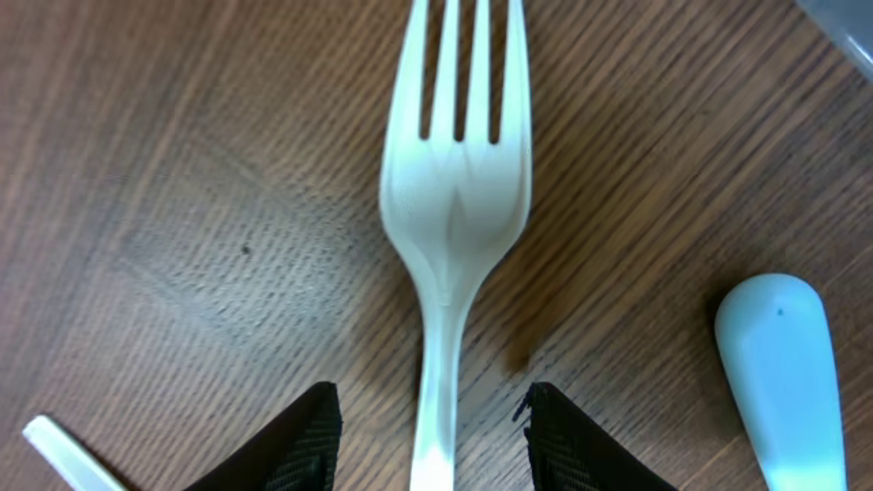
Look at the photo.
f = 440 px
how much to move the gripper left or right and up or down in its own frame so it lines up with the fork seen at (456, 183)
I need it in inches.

0.2 in right, then 1.7 in up

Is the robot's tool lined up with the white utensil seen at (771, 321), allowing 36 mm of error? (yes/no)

No

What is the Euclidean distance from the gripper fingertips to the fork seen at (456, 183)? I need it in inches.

1.9 in

